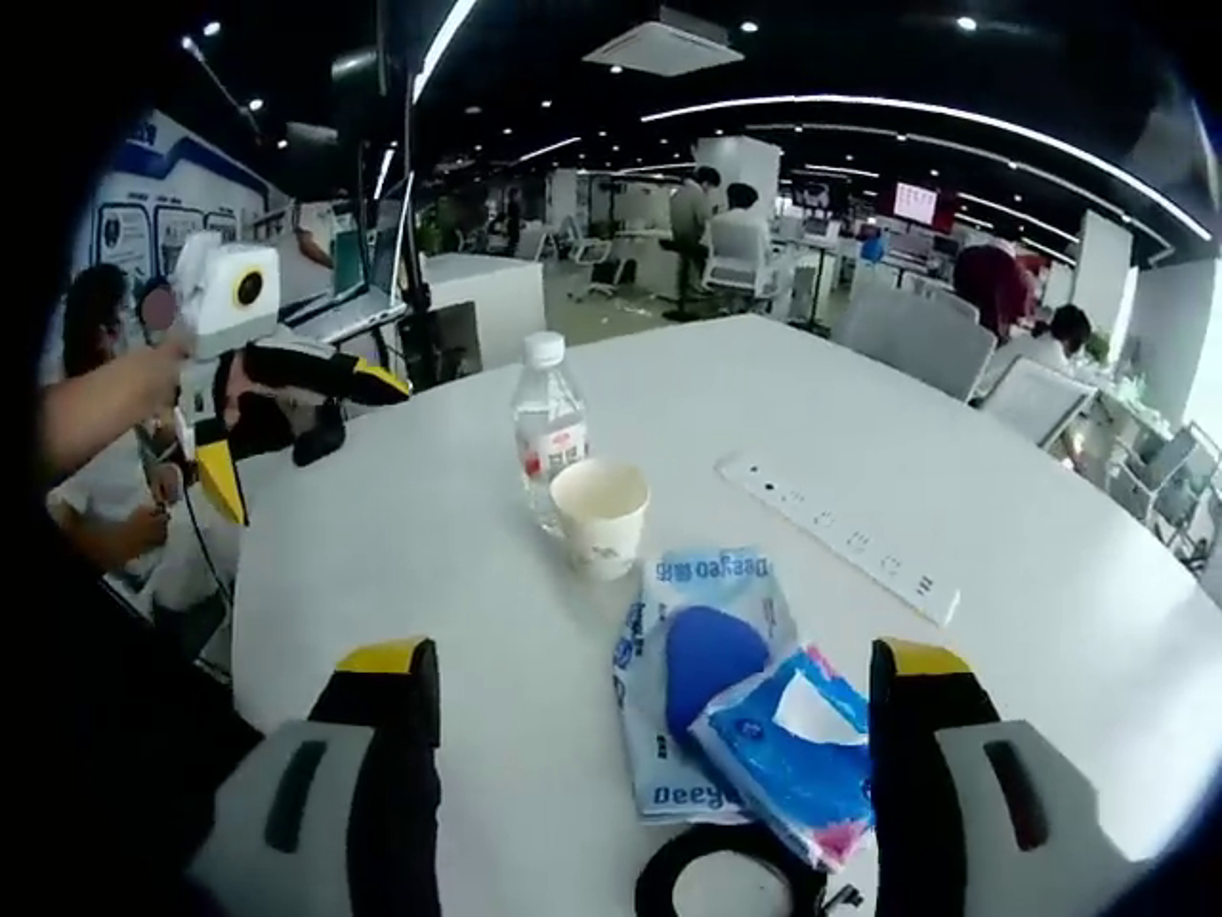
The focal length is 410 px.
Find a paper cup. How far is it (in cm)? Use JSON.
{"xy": [600, 495], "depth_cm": 29.6}
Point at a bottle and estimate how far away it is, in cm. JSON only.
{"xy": [548, 409], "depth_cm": 30.3}
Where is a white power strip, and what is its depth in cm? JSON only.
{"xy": [812, 511], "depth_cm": 40.6}
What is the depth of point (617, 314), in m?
3.650
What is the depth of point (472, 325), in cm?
192.6
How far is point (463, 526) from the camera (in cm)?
37.5
